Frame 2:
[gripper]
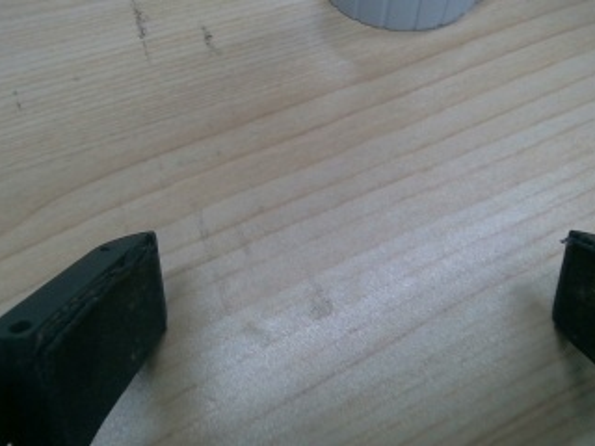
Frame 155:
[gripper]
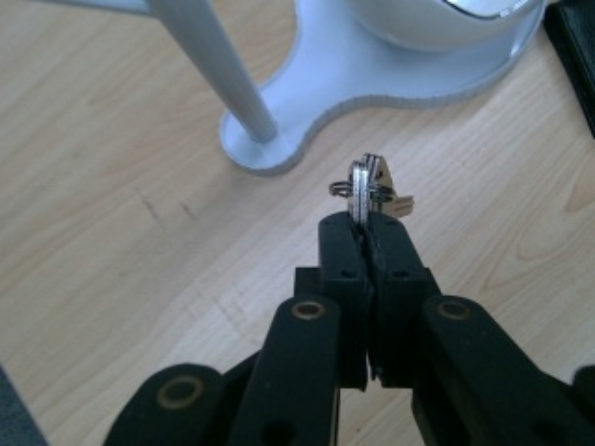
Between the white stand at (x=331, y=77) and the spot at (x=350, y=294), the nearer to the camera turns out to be the spot at (x=350, y=294).
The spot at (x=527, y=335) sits 23 centimetres from the camera.
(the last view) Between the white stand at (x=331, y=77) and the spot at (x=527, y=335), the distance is 20 centimetres.
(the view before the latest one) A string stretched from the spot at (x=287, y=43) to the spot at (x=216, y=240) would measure 8 centimetres.
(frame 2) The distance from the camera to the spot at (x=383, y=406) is 9 centimetres.
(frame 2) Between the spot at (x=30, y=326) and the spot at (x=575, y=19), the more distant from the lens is the spot at (x=575, y=19).
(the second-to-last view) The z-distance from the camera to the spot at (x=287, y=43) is 14 centimetres.
